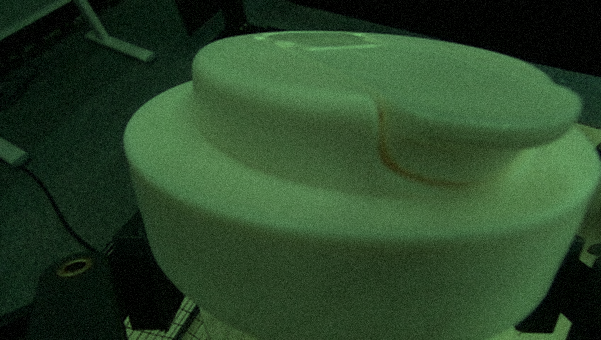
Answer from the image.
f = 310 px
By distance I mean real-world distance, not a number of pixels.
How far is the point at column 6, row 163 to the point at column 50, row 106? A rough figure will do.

Around 1ft.

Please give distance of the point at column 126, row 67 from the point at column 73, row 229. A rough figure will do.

Around 3ft.

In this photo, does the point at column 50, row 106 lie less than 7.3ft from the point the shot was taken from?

Yes.

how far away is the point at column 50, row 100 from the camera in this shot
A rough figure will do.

Around 5ft.

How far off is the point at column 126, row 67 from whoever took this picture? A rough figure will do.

Around 5ft.

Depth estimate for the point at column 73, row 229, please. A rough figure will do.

Around 4ft.

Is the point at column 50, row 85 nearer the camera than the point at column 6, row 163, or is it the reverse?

The point at column 6, row 163.

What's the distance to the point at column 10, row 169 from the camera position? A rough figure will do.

Around 4ft.

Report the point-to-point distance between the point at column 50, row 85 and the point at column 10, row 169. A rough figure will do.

Around 2ft.

